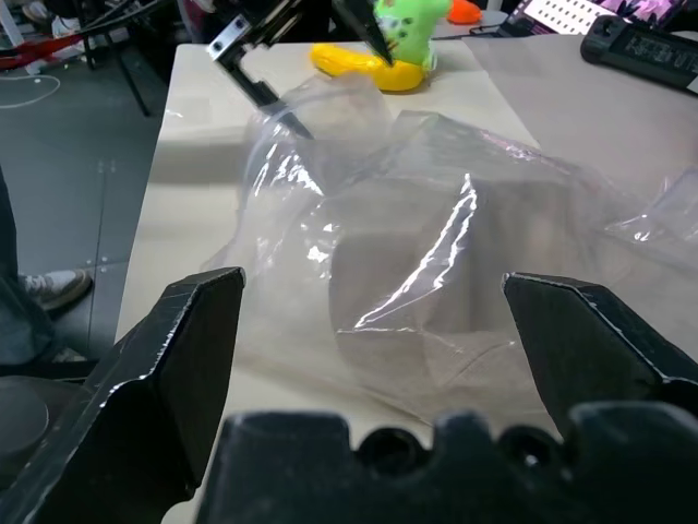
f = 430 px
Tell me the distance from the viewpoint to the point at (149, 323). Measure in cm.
Around 6.4 centimetres.
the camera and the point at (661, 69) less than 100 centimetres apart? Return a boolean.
true
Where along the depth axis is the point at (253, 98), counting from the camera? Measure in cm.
The camera is 32.3 centimetres from the point at (253, 98).
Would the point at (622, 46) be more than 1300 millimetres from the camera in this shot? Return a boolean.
false
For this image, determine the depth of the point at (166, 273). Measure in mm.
304 millimetres.
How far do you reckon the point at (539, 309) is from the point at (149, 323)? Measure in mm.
About 72 millimetres, straight-line.
